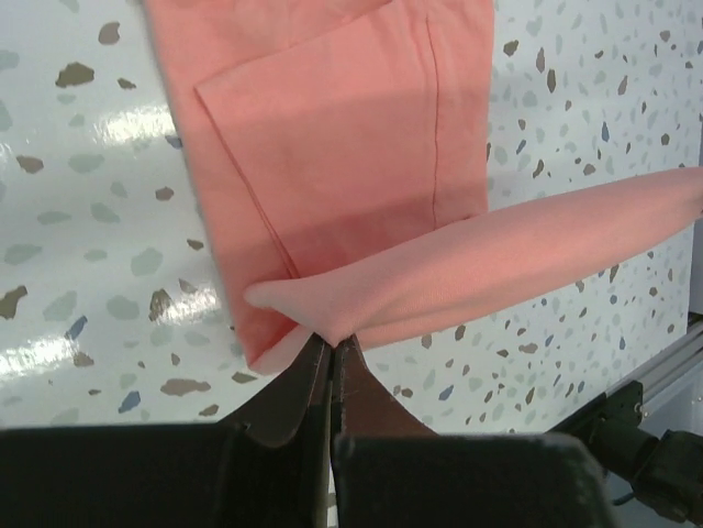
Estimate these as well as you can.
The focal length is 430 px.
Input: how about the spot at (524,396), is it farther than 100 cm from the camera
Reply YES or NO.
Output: NO
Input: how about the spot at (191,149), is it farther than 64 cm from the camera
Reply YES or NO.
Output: NO
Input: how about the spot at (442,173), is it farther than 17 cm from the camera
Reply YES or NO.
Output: YES
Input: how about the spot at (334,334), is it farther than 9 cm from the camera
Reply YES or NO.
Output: YES
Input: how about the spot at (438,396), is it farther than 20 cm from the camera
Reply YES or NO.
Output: YES
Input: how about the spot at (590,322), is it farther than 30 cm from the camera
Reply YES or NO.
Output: YES
